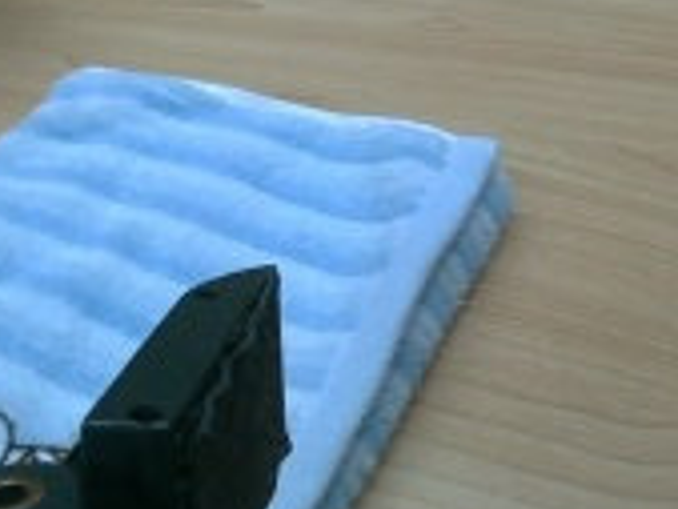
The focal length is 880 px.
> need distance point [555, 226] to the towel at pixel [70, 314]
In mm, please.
around 129 mm
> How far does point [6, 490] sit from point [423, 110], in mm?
around 233 mm
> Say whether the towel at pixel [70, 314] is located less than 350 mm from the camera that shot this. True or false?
true
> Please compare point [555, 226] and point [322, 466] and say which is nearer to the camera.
point [322, 466]
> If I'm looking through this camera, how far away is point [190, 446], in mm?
around 73 mm
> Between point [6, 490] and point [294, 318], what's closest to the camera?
point [6, 490]
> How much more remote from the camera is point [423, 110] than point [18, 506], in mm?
around 219 mm
